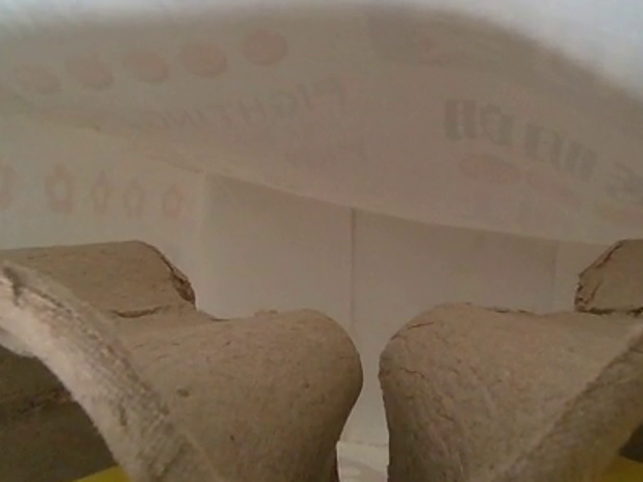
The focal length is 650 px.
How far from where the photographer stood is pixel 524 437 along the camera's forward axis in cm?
5.4

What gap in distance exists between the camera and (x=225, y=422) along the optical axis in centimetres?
5.8

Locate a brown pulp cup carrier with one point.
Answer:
(240, 396)

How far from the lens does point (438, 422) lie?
6.5 centimetres

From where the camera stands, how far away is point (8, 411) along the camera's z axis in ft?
0.241
